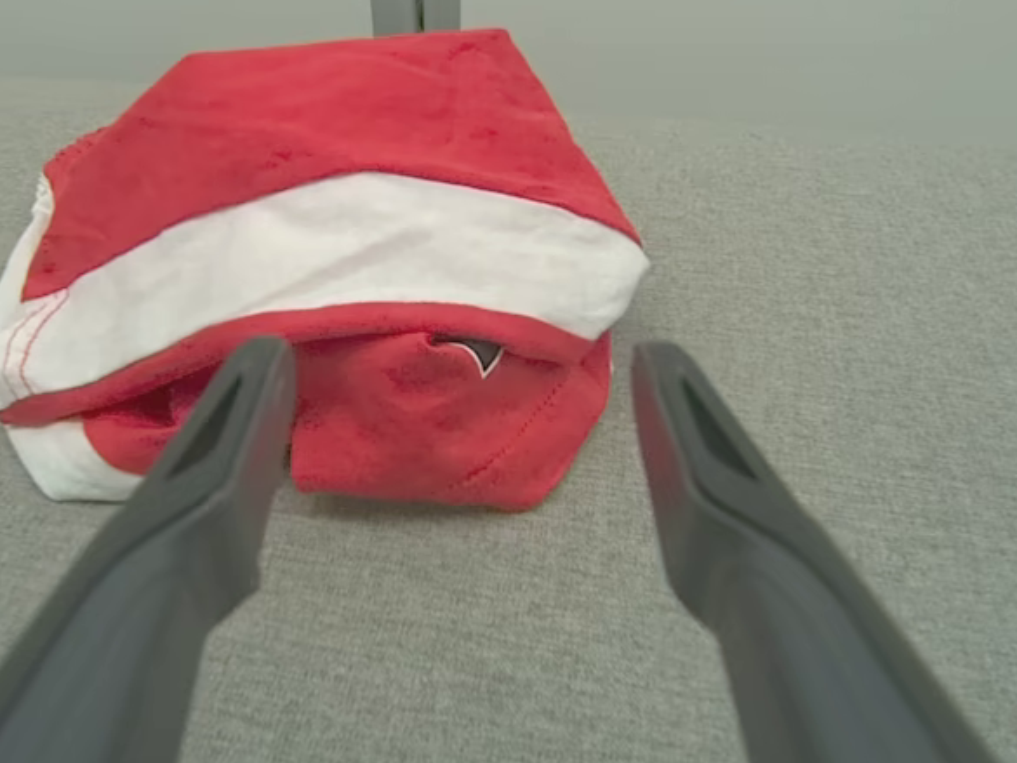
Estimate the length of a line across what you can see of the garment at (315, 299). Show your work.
Real size ≈ 12.1 cm
Opposite edges: (311, 493), (321, 45)
Size in pixels = sqrt((321 - 311)^2 + (493 - 45)^2) = 448 px
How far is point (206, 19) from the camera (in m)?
0.752
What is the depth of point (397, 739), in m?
0.173
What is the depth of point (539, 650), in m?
0.186
